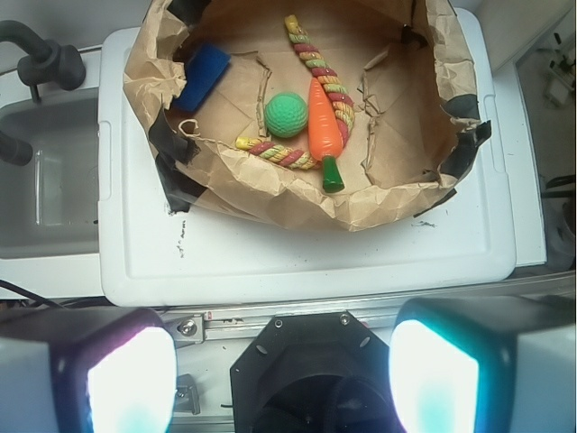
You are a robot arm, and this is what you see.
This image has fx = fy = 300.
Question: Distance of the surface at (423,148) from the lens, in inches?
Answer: 11.3 inches.

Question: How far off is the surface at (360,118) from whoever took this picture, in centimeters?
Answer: 29.4 centimeters.

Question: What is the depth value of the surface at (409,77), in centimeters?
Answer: 29.0 centimeters.

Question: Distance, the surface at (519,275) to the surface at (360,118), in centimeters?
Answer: 23.1 centimeters.

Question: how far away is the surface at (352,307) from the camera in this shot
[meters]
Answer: 0.281 meters.

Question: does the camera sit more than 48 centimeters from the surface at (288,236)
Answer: No.

